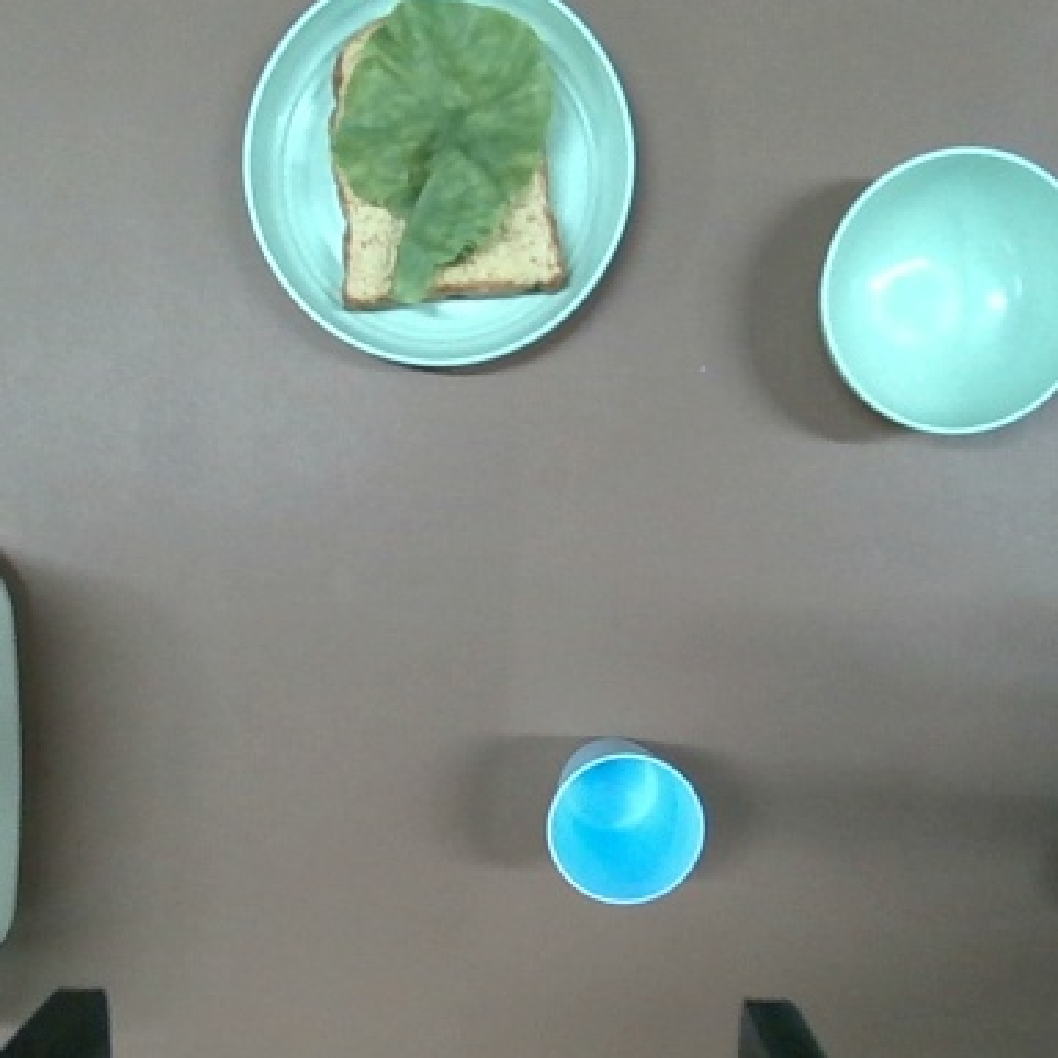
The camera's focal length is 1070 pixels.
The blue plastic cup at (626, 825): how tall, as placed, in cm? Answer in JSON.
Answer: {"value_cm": 6.7}
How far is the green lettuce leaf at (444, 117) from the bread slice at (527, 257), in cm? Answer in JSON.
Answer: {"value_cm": 7.9}
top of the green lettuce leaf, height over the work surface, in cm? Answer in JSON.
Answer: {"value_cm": 4.0}
